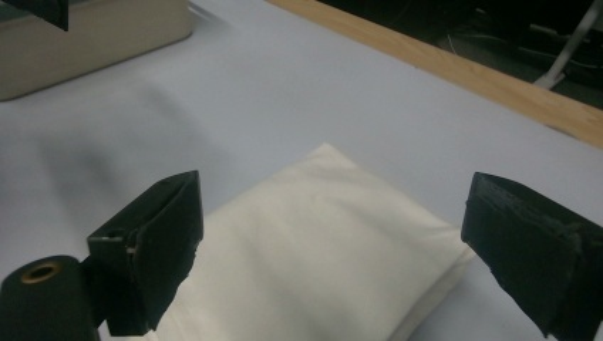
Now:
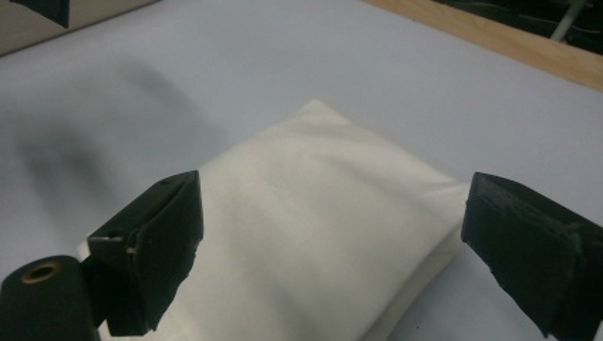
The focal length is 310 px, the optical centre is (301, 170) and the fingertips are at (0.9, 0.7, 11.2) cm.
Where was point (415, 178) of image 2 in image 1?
[415, 222]
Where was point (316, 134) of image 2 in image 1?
[327, 178]
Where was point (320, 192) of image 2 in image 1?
[331, 232]
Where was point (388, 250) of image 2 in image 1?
[391, 288]
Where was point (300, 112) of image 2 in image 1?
[312, 156]
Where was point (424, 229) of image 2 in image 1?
[422, 270]
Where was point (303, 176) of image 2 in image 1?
[316, 217]
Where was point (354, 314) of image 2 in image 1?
out of view
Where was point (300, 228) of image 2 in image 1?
[313, 264]
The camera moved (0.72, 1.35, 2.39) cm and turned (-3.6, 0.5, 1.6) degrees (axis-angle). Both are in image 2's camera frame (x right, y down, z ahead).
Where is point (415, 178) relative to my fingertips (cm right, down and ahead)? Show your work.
Same point in image 1: (415, 222)
Lens distortion: small
Corrected for the turn = (415, 222) rotated by (3.6, -0.5, -1.6) degrees = (412, 199)
Disparity in y = 199 − 178 = 21 px
Pixels from centre = 199 − 170 = 29 px
Depth = (focal length × move down − pixels from centre × move ahead) / disparity = (310 × 1.35 − 29 × 2.39) / 21 = (418.5 − 69.31) / 21 = 349.19 / 21 = 16.6 cm
Right of the camera = (x − centre x) × depth / focal length = (415 − 301) × 16.6 / 310 = 6.1 cm
Down from the camera = (y − centre y) × depth / focal length = (178 − 170) × 16.6 / 310 = 0.4 cm
From the fingertips = (right, down, depth) − fingertips = (6.1, 0.4, 16.6) − (0.9, 0.7, 11.2) = (5.2, -0.3, 5.4) cm
Between the fingers? no
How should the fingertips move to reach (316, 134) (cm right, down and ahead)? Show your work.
Same point in image 1: (327, 178)
Lens distortion: small
Corrected for the turn = (327, 178) rotated by (3.6, -0.5, -1.6) degrees = (324, 158)
Disparity in y = 158 − 134 = 24 px
Pixels from centre = 158 − 170 = -12 px
Depth = (focal length × move down − pixels from centre × move ahead) / disparity = (310 × 1.35 − (-12) × 2.39) / 24 = (418.5 − (-28.68)) / 24 = 447.18 / 24 = 18.6 cm
Right of the camera = (x − centre x) × depth / focal length = (316 − 301) × 18.6 / 310 = 0.9 cm
Down from the camera = (y − centre y) × depth / focal length = (134 − 170) × 18.6 / 310 = -2.2 cm
From the fingertips = (right, down, depth) − fingertips = (0.9, -2.2, 18.6) − (0.9, 0.7, 11.2) = (0.0, -2.9, 7.4) cm
Between the fingers? no
